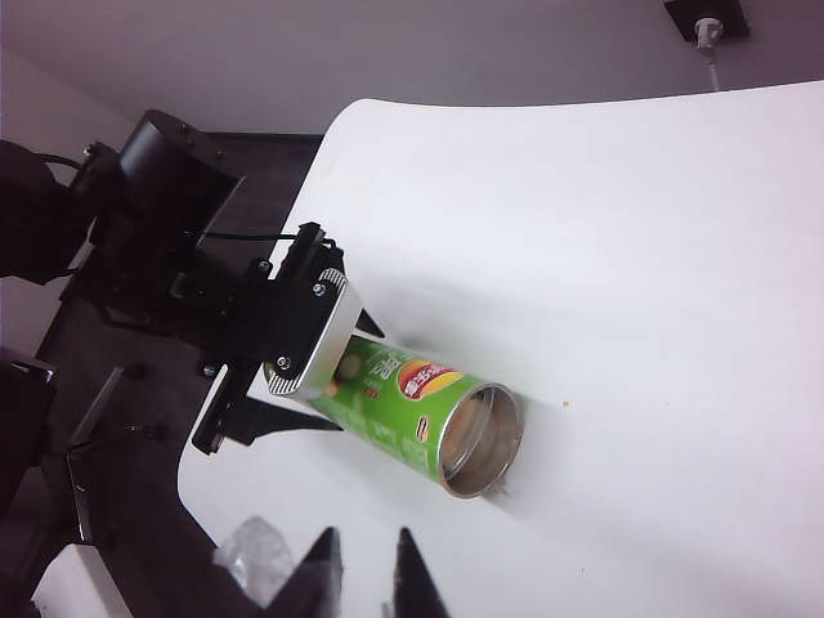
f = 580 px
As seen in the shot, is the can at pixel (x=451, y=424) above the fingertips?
yes
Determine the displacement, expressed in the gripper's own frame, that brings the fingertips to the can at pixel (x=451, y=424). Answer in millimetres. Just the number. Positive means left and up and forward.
[-23, -145, 183]
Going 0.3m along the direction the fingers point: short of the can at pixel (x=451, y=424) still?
no
